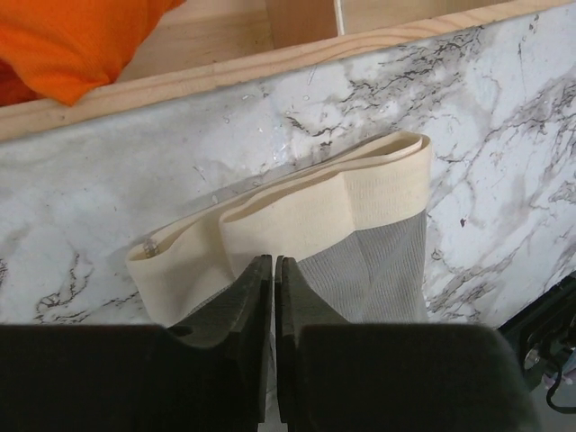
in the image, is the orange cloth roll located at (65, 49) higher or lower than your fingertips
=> higher
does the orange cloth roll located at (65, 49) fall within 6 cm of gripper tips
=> no
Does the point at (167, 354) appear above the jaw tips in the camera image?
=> no
